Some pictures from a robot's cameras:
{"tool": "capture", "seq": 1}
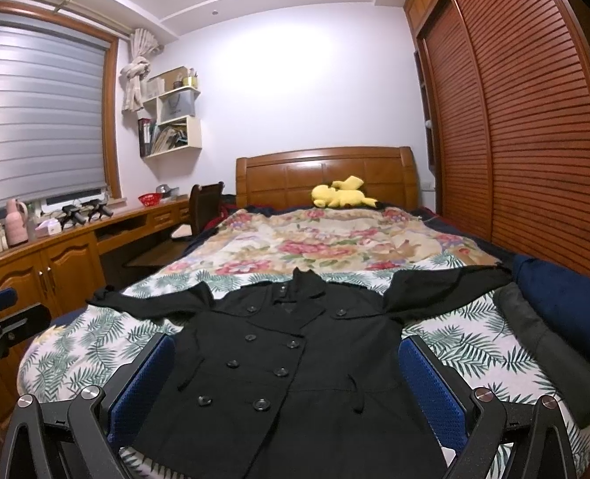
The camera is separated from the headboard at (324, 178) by 6.9 ft.
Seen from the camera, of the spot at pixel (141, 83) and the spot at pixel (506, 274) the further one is the spot at pixel (141, 83).
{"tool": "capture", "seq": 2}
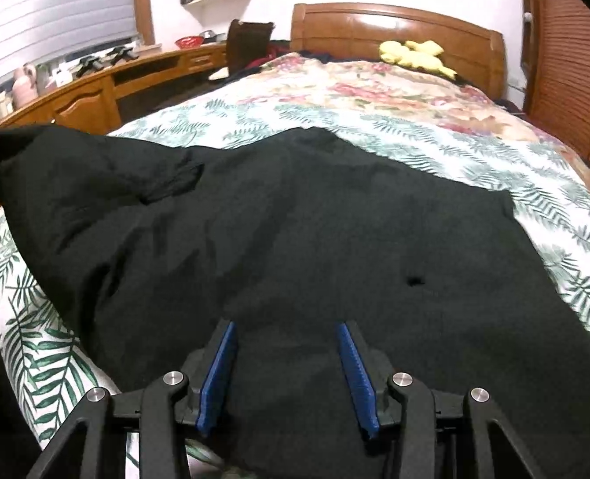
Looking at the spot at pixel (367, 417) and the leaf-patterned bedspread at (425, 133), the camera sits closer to the spot at pixel (367, 417).
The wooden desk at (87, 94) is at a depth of 2.7 ft.
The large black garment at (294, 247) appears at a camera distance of 0.6 ft.
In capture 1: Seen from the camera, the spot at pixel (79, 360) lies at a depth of 1.3 ft.
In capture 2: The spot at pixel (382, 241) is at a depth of 0.6 ft.
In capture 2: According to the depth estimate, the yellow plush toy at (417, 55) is 4.0 ft from the camera.
